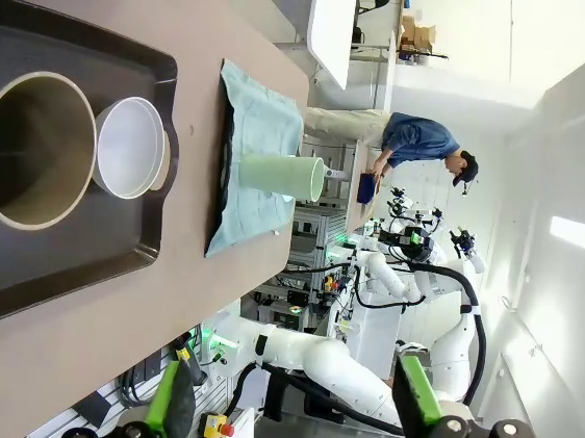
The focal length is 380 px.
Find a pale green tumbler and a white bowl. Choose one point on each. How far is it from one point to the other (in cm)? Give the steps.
Pale green tumbler: at (293, 176), depth ~ 69.5 cm
White bowl: at (131, 134), depth ~ 39.8 cm
Difference in the image plane ~ 17.5 cm
Depth difference = 69.5 - 39.8 = 29.7 cm
Total distance = sqrt(difference in the image plane**2 + depth difference**2) = sqrt(17.5**2 + 29.7**2) = 34.5 cm
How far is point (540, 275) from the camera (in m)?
3.537
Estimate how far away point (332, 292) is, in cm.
272.4
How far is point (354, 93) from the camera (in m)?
3.918
